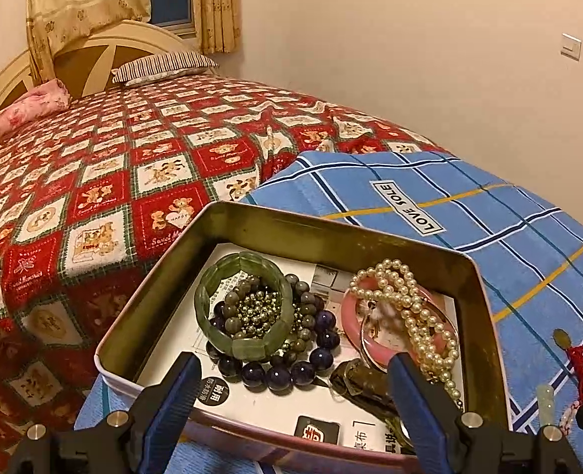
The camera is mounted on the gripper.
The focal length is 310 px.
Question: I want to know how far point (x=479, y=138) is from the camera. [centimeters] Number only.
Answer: 118.9

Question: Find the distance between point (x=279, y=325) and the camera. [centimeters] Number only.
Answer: 15.3

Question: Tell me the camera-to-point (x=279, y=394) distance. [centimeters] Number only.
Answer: 15.3

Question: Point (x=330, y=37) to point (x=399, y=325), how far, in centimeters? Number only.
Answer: 208.8

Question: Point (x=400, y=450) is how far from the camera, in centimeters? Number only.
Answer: 12.4

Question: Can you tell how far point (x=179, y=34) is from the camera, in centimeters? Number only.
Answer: 172.3

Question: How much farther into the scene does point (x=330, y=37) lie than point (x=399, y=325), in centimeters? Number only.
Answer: 153.3

